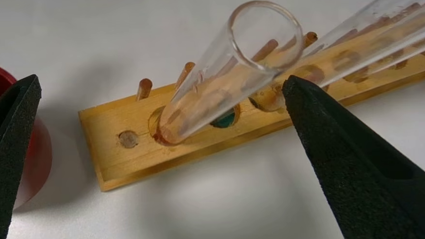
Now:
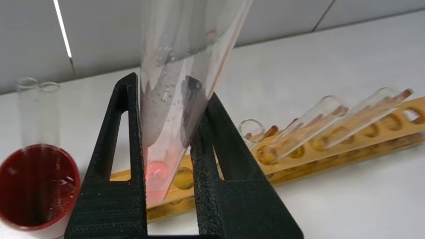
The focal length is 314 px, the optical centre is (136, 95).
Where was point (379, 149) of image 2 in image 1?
out of view
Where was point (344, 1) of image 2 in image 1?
out of view
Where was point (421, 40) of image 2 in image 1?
out of view
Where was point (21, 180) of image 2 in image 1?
out of view
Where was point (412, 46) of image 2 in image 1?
out of view
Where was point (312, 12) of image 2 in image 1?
out of view
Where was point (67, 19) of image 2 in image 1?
out of view
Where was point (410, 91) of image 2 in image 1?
out of view
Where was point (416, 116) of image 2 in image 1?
out of view
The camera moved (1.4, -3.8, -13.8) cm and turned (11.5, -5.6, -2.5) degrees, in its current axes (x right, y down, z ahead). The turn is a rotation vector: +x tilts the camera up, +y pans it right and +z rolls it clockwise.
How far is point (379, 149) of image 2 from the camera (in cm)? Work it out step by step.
In image 1: out of view, so can't triangulate
Estimated depth ≈ 39.5 cm
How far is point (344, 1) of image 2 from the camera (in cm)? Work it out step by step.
In image 1: out of view, so can't triangulate
Estimated depth ≈ 47.7 cm
